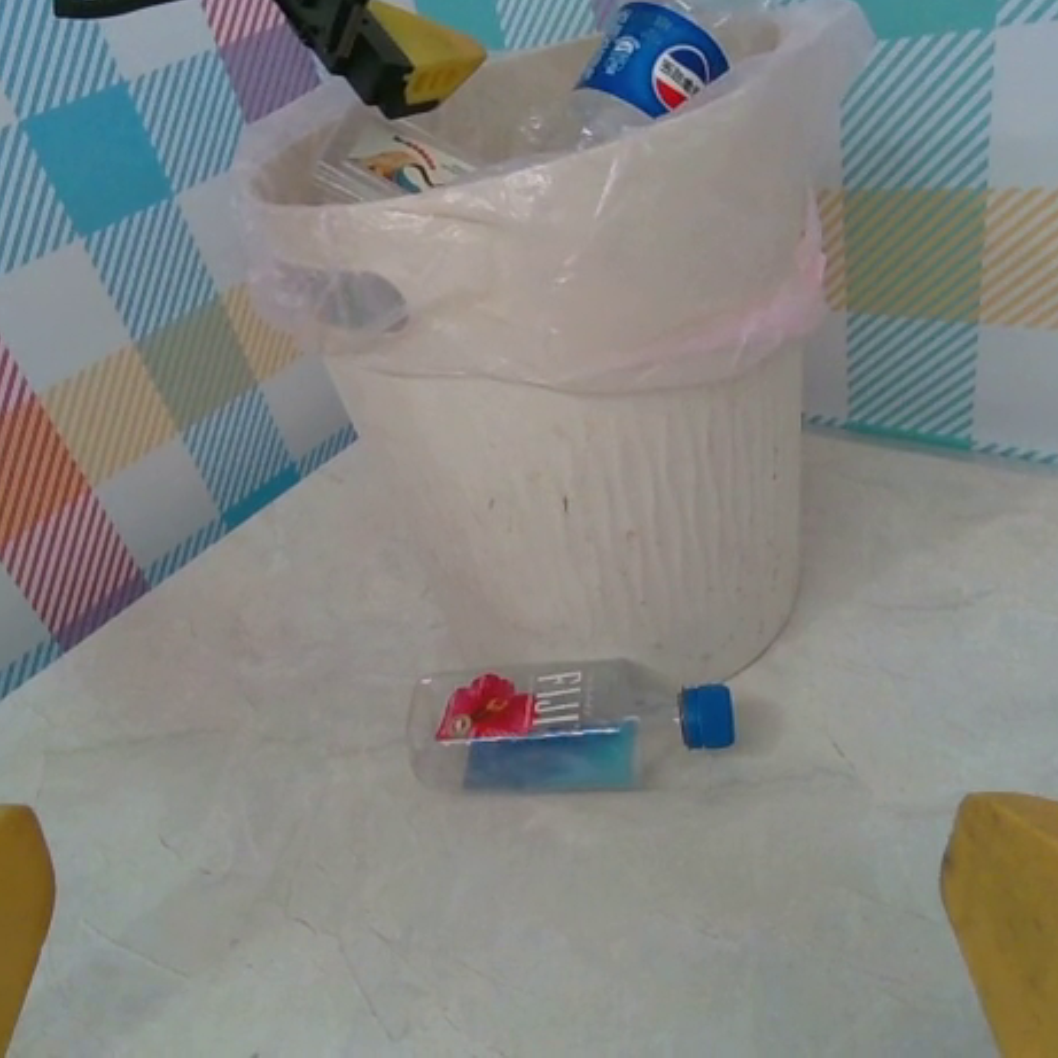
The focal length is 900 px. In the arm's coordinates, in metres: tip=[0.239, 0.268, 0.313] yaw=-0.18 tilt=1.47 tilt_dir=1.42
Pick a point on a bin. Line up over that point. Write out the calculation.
Bin: at (561, 508)
Going straight down, the gripper lands: below the picture
Offset right in the picture ≈ -0.002 m
Offset up in the picture ≈ 0.281 m
Picture right, in the arm's axes = (cos(yaw), sin(yaw)) = (cos(-0.18), sin(-0.18)) = (0.984, -0.179)
Picture up, in the arm's axes = (-sin(yaw), cos(yaw)) = (0.179, 0.984)
Move = offset right * picture right + offset up * picture up = -0.002 * (0.984, -0.179) + 0.281 * (0.179, 0.984) = (0.048, 0.277) m
Goal = tip + move = (0.239, 0.268) + (0.048, 0.277) = (0.287, 0.545) m
Length of the move = sqrt(0.048^2 + 0.277^2) = 0.281 m
Already lined up (within 0.02 m)? 0.281 >= 0.02, so no
